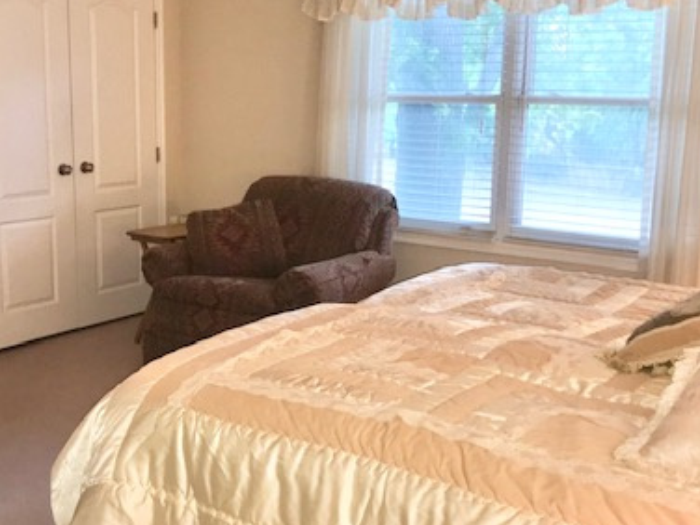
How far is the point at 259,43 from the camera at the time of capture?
17.9 feet

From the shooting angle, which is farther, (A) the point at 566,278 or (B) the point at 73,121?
(B) the point at 73,121

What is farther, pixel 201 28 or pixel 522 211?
pixel 201 28

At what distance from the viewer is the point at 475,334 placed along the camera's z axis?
2.71 meters

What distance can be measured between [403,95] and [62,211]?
1.96 metres

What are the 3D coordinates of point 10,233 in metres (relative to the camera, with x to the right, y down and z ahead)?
(-1.80, -0.15, 4.96)

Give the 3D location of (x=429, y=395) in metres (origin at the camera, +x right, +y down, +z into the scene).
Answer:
(0.17, 0.30, 2.18)

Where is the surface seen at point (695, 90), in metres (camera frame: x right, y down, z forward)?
(1.44, -0.72, 4.21)

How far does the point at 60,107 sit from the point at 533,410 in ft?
12.4

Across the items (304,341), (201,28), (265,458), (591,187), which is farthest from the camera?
(201,28)

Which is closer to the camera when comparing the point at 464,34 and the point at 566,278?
the point at 566,278

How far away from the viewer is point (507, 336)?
2688 millimetres

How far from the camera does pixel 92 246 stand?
214 inches

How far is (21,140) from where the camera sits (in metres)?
4.94

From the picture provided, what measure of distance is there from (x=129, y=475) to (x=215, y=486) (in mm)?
239

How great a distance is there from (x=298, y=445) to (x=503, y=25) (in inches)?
126

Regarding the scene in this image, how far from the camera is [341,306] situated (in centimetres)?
306

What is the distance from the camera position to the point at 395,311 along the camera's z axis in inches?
116

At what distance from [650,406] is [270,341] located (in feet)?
3.13

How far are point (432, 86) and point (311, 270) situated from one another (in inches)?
50.8

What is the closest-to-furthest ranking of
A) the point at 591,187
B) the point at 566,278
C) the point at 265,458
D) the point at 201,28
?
1. the point at 265,458
2. the point at 566,278
3. the point at 591,187
4. the point at 201,28

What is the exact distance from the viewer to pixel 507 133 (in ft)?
15.6

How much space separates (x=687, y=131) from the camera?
424 centimetres
